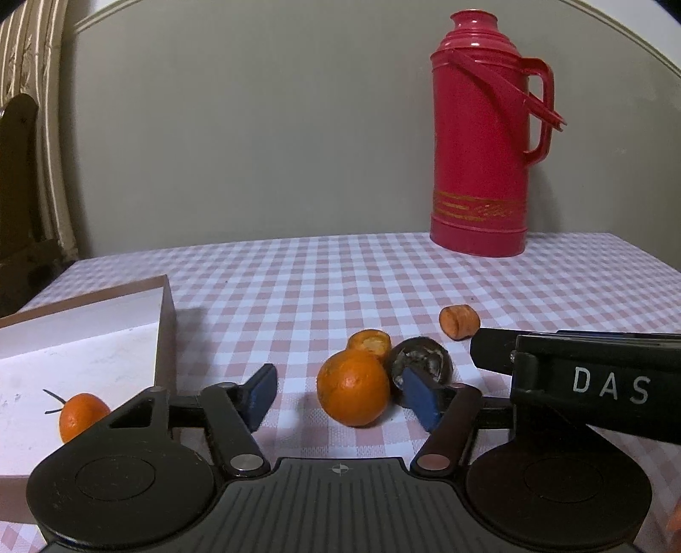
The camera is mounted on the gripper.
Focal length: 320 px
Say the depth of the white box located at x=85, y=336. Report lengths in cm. about 23.1 centimetres
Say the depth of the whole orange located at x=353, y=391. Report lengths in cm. about 14.7 centimetres
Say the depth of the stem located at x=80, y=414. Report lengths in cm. about 11.6 centimetres
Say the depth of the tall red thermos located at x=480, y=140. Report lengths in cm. about 33.2 centimetres
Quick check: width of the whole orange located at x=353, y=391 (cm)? about 3.7 centimetres
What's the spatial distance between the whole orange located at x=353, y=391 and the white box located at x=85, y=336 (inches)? about 10.4 inches
